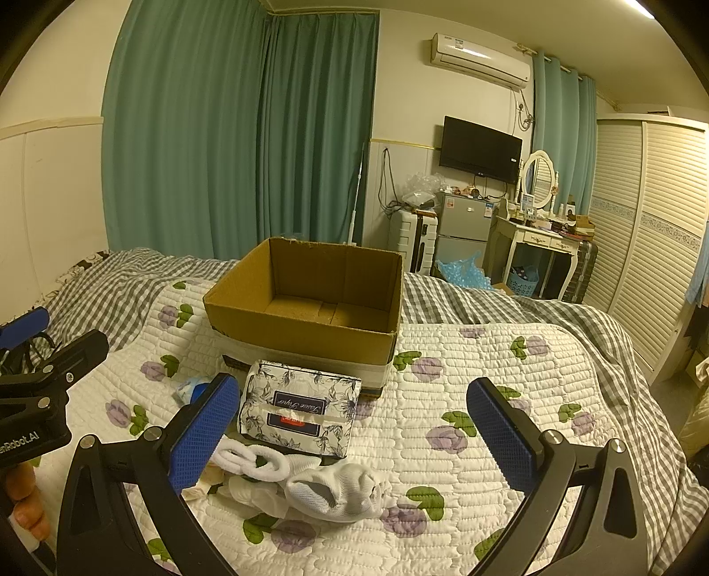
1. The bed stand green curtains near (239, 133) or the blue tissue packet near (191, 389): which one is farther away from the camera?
bed stand green curtains
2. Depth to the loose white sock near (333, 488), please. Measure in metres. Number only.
0.169
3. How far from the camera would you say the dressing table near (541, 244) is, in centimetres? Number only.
174.3
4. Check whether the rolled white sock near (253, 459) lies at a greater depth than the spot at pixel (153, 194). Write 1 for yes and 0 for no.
0
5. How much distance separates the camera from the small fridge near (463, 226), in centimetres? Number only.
178.0
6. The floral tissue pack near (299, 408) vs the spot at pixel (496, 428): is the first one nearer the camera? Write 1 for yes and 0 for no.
0
